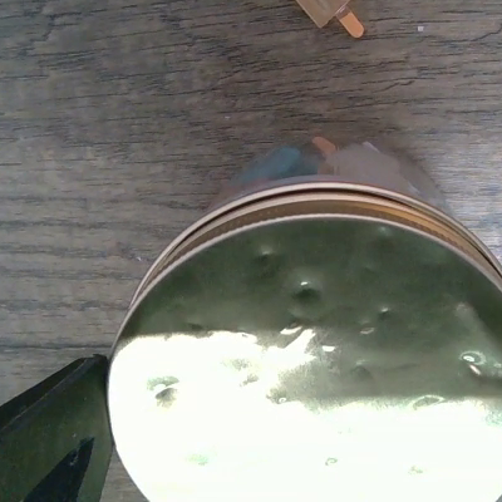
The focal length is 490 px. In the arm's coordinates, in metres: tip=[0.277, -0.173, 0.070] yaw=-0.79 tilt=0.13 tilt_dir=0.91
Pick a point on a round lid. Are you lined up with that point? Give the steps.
Round lid: at (326, 354)
Where the gripper would land: (325, 384)
Error right in the picture ~ 0.001 m
Error up in the picture ~ 0.012 m
Picture right, in the arm's axes = (cos(yaw), sin(yaw)) = (cos(-0.79), sin(-0.79)) = (0.704, -0.710)
Picture up, in the arm's axes = (-sin(yaw), cos(yaw)) = (0.710, 0.704)
Move = error right * picture right + error up * picture up = 0.001 * (0.704, -0.710) + 0.012 * (0.710, 0.704) = (0.009, 0.008) m
Goal = tip + move = (0.277, -0.173) + (0.009, 0.008) = (0.286, -0.165) m
Length of the move = sqrt(0.009**2 + 0.008**2) = 0.012 m
Lined up (within 0.02 m)? 0.012 < 0.02, so yes
